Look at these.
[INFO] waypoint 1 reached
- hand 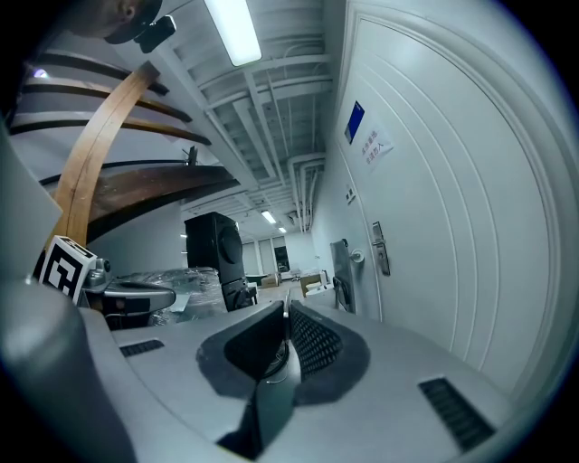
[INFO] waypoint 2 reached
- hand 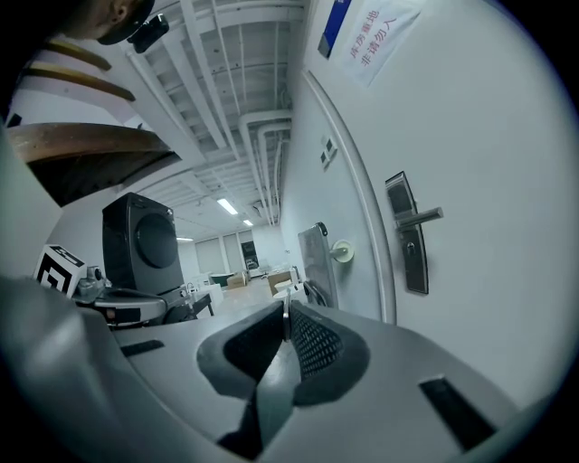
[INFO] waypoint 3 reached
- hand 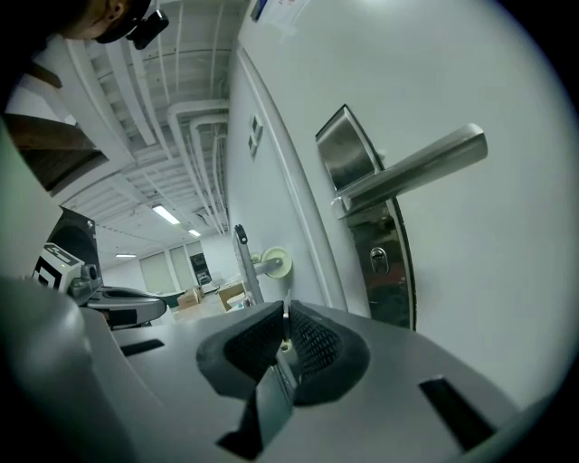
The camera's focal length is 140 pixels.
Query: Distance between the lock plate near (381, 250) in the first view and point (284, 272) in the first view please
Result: 425 centimeters
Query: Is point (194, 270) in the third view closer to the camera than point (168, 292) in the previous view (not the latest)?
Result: no
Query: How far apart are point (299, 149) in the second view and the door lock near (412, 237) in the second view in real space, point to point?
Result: 119 centimeters
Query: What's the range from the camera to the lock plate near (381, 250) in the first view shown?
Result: 75 centimeters
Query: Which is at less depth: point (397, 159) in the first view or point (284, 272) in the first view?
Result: point (397, 159) in the first view
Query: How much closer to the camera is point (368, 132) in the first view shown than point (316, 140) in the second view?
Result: 19 centimeters
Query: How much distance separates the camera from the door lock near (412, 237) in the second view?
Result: 29 centimeters
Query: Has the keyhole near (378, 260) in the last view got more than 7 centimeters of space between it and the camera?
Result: yes
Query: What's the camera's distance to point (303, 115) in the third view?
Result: 20 centimeters
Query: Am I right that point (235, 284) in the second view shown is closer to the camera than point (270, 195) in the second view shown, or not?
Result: no
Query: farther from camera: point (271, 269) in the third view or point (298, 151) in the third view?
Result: point (271, 269) in the third view
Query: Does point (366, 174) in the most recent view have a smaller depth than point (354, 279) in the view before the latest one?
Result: yes
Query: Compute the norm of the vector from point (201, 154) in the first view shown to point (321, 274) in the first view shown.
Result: 451 centimeters
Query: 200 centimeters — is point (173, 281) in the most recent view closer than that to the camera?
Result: no
